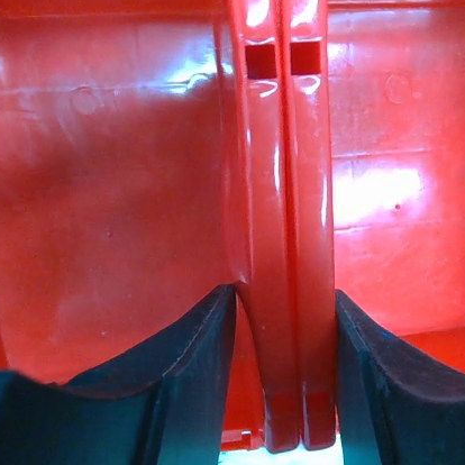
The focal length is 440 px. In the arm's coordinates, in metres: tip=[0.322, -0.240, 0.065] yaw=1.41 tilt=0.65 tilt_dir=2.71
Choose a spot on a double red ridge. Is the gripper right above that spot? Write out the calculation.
Double red ridge: pixel (288, 195)
Going straight down, the gripper lands at: (280, 297)
Gap right in the image ~ -0.003 m
Gap up in the image ~ 0.039 m
Image right, in the arm's axes = (cos(yaw), sin(yaw)) = (cos(1.41), sin(1.41)) = (0.160, 0.987)
Image up, in the arm's axes = (-sin(yaw), cos(yaw)) = (-0.987, 0.160)
Move = gap right * image right + gap up * image up = -0.003 * (0.160, 0.987) + 0.039 * (-0.987, 0.160) = (-0.039, 0.003) m
New position = tip + move = (0.322, -0.240) + (-0.039, 0.003) = (0.283, -0.237) m
Distance to move = sqrt((-0.039)**2 + 0.003**2) = 0.039 m
Lined up (within 0.02 m)? 0.039 >= 0.02, so no
